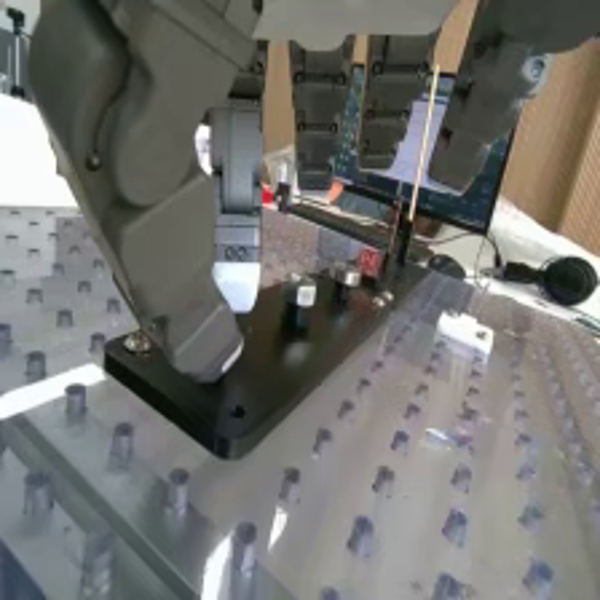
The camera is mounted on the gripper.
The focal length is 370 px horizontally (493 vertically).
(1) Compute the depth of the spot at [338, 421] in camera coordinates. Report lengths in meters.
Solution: 0.152 meters.
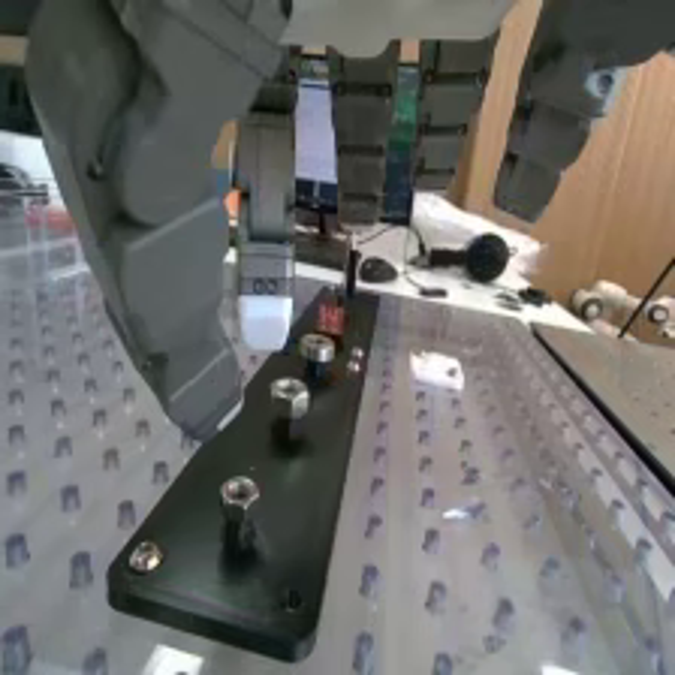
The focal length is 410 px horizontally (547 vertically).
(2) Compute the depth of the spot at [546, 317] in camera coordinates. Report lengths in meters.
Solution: 0.875 meters.
